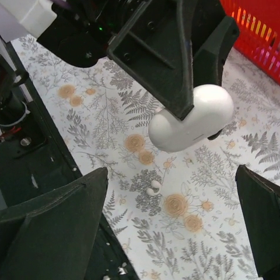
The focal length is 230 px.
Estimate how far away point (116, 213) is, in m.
0.389
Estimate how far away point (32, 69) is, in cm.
55.6
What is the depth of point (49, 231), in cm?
8.0
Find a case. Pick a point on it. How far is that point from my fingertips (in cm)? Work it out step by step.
Where the fingertips would meet: pixel (171, 172), depth ~ 14.9 cm
Case: pixel (191, 119), depth ~ 15.2 cm
Forward = object depth - fingertip depth = 15.2 - 14.9 = 0.3 cm
Right of the fingertips ~ 1.3 cm
Down from the fingertips ~ -3.4 cm
Straight-line distance = sqrt(forward**2 + right**2 + down**2) = sqrt(0.3**2 + 1.3**2 + (-3.4)**2) = 3.7 cm
